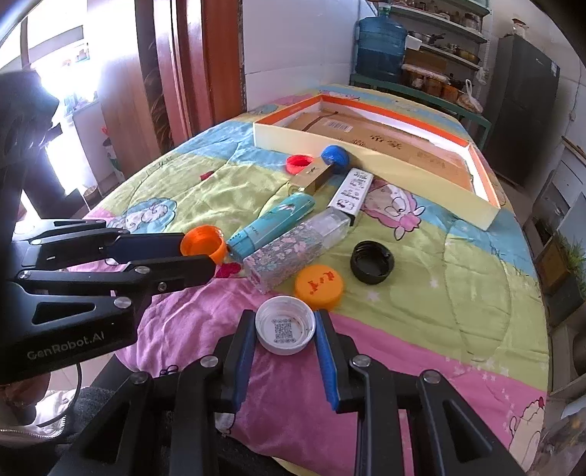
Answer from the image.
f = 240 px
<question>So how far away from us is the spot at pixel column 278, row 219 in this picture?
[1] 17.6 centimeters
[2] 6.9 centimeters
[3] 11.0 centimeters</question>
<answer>[1] 17.6 centimeters</answer>
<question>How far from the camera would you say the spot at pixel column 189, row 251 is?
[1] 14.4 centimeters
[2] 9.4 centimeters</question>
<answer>[1] 14.4 centimeters</answer>
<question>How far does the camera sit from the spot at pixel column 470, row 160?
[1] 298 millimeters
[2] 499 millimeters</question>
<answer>[1] 298 millimeters</answer>
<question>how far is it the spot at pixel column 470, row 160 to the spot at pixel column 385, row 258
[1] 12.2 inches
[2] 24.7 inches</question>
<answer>[1] 12.2 inches</answer>
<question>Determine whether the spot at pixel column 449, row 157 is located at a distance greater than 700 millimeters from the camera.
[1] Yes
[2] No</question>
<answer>[2] No</answer>
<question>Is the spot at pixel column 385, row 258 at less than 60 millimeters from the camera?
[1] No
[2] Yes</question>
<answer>[1] No</answer>
